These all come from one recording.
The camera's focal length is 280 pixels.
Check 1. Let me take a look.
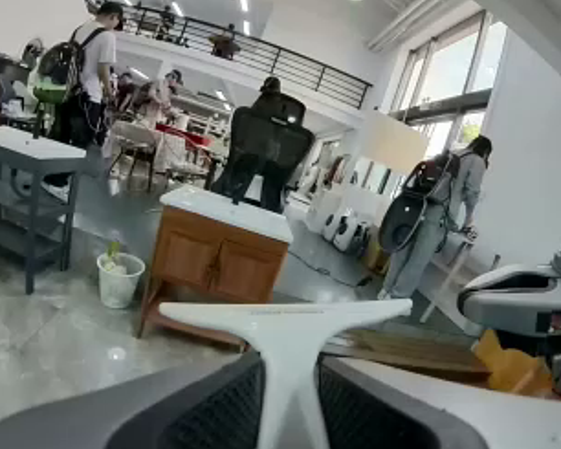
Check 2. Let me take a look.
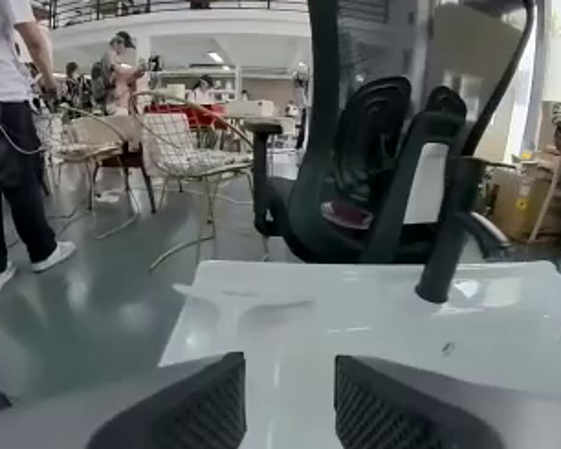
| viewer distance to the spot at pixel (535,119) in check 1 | 6.4 ft |
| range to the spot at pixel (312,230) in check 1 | 13.2 ft |
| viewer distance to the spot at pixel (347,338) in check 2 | 0.9 ft |
